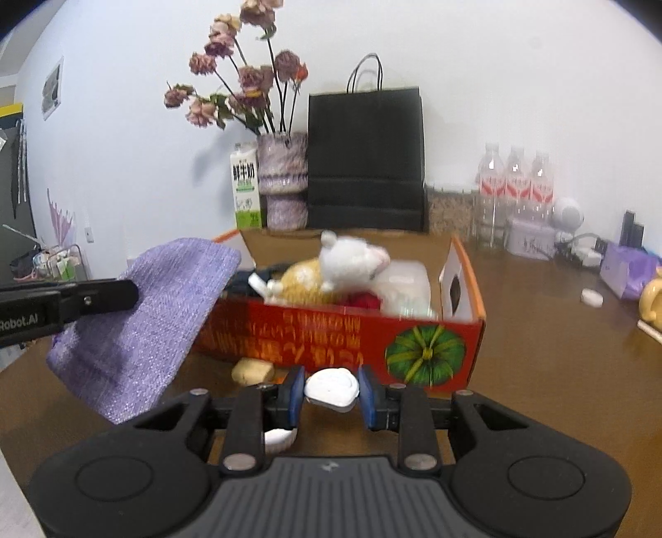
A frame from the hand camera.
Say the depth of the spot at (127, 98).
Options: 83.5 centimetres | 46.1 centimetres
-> 83.5 centimetres
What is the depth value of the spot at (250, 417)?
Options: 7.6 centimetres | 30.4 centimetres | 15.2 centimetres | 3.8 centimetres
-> 7.6 centimetres
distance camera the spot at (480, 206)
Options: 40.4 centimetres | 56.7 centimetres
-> 56.7 centimetres
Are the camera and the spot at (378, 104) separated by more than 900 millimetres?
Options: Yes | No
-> No
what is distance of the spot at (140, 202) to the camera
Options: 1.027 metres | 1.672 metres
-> 1.027 metres
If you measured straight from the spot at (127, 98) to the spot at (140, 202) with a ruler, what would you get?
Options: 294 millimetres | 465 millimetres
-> 465 millimetres
